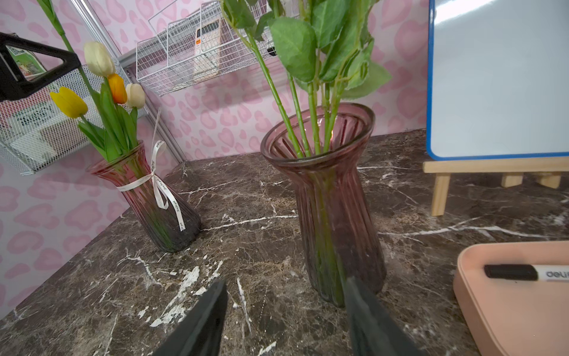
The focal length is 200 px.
the pink tray seen at (516, 313) approach depth from the jaw tips (m):
0.062
distance, fingertips to the cream tulip seen at (97, 57) (m):
0.414
shift to point the jaws at the pink tray seen at (516, 313) (m; positive means right and down):
[+0.235, +0.115]
